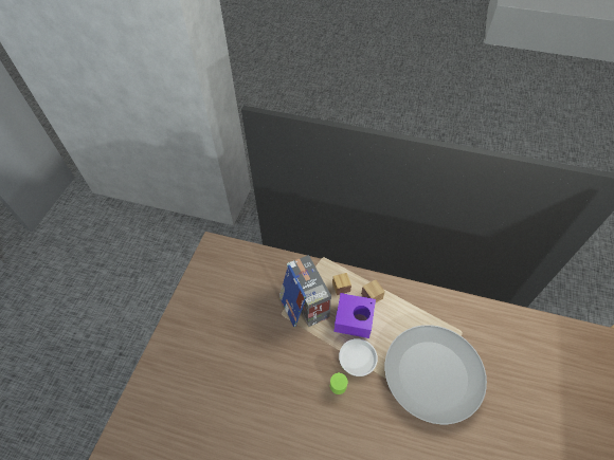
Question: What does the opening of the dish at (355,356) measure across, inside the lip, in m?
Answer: 0.08

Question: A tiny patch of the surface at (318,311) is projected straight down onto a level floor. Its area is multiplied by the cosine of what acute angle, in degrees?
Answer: 90

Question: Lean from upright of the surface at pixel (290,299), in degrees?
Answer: 13

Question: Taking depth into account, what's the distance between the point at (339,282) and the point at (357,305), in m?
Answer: 0.08

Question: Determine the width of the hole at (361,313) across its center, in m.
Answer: 0.04

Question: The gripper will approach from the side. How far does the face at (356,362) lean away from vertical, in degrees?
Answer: 90

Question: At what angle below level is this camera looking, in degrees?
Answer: 54

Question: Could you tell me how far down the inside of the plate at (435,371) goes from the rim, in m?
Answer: 0.02

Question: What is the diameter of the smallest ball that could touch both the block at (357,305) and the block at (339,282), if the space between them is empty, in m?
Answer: 0.02

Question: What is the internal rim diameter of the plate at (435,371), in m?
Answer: 0.22

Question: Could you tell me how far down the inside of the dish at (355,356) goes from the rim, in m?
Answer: 0.01

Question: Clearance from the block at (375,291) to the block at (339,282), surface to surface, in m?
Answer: 0.03

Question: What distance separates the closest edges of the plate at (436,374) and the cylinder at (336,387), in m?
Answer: 0.09

